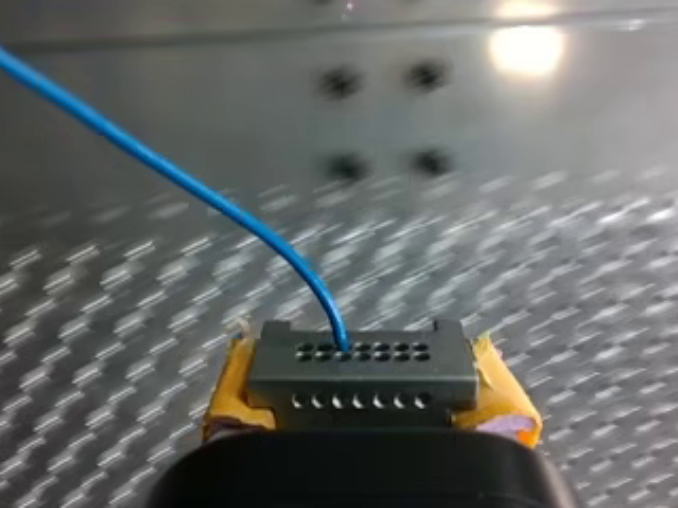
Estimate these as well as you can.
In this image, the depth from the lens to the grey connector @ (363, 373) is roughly 11.5 centimeters.
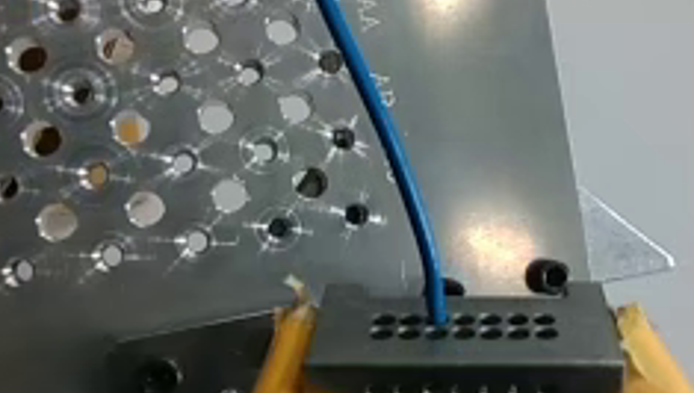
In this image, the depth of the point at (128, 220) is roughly 22.4 centimeters.
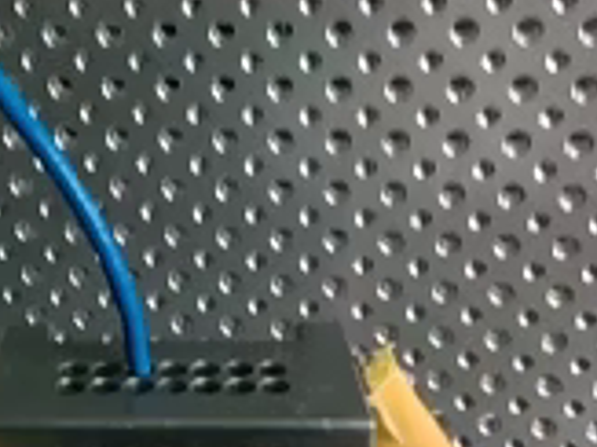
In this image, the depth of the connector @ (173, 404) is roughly 11.5 centimeters.
